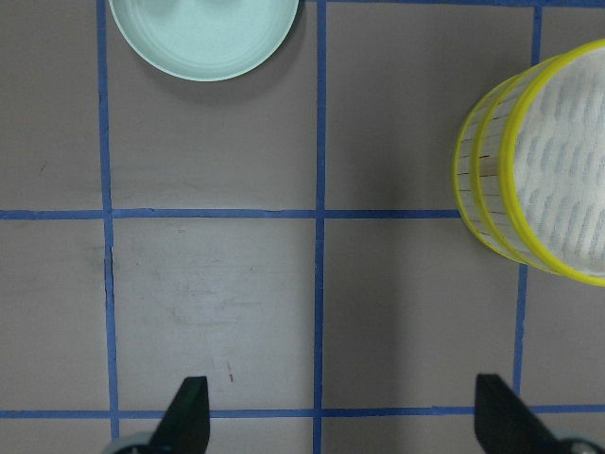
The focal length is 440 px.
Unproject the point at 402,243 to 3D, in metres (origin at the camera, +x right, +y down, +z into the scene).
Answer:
(0.112, 0.020, 0.511)

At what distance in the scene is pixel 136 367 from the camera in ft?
1.684

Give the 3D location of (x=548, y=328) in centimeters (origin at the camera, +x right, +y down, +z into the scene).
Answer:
(29.1, 12.3, 52.4)

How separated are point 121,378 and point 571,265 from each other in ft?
1.638

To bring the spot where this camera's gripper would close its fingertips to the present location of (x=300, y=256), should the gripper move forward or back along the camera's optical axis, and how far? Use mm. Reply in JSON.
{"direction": "forward", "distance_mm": 347}

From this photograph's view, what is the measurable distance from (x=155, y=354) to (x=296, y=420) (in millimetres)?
185

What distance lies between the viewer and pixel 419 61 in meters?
0.494

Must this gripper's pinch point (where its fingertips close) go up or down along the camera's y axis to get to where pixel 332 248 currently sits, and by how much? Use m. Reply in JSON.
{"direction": "up", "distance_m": 0.033}

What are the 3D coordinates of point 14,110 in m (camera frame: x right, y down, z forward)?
(-0.325, -0.129, 0.484)

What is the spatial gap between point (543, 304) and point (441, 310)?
0.400ft

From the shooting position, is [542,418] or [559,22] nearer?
[559,22]

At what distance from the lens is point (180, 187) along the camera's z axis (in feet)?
1.630

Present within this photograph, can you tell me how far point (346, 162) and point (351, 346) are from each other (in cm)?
21.7

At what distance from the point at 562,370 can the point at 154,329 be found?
49.2 cm

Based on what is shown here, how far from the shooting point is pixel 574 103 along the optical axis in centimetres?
40.6

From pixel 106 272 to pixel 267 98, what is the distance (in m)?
0.271

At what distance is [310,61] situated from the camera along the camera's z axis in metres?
0.490

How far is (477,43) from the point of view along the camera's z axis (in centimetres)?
49.4

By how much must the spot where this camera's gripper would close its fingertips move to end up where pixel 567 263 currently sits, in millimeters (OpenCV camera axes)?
(234, -23, 251)

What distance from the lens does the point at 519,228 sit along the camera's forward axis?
0.395 m

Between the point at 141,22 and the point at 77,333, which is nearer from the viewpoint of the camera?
the point at 141,22

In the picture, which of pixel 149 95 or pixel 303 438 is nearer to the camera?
pixel 149 95

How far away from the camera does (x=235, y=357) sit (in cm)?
51.6

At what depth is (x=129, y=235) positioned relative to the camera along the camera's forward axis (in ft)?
1.638

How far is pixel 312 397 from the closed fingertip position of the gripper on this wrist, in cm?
39.1
